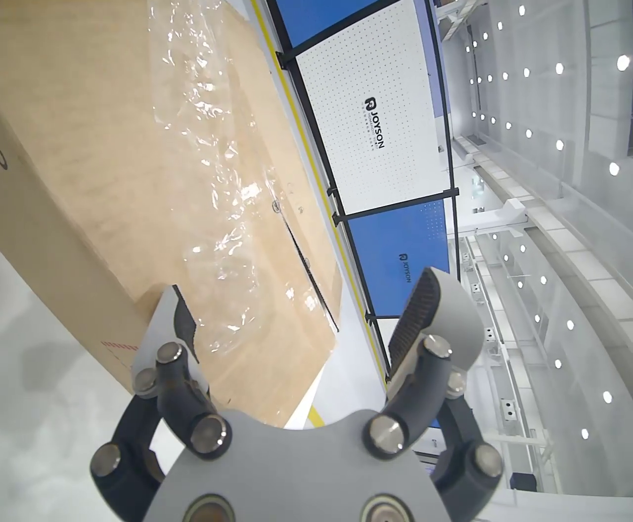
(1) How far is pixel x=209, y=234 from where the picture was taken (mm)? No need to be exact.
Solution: Approximately 143 millimetres.
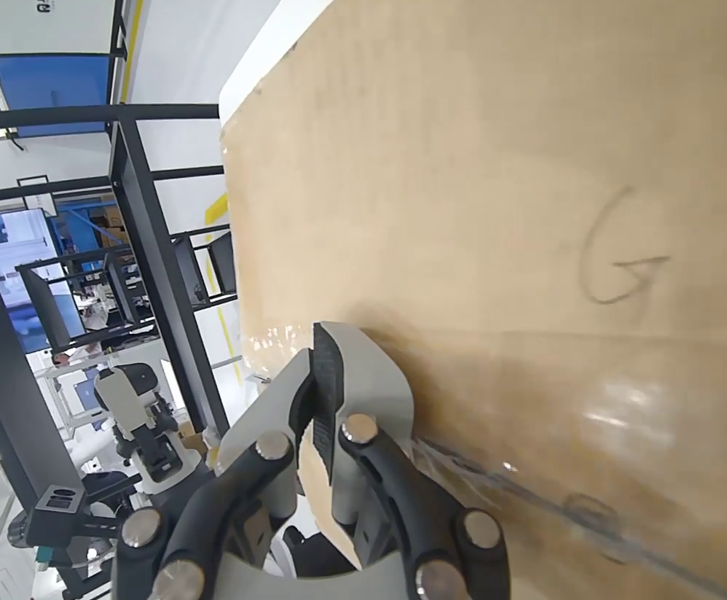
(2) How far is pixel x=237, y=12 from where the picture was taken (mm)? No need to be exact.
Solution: Approximately 1460 millimetres.
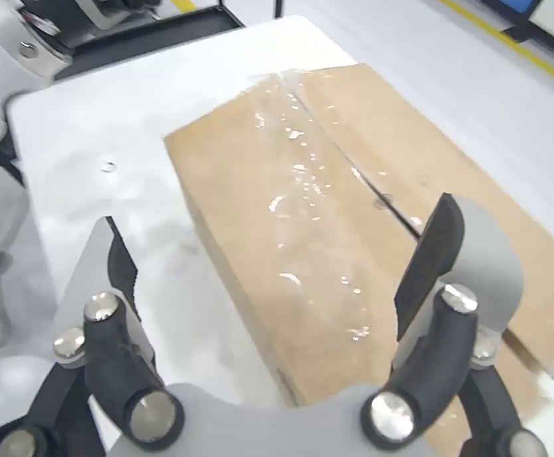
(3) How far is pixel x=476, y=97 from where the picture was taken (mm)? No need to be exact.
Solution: Approximately 1480 millimetres.
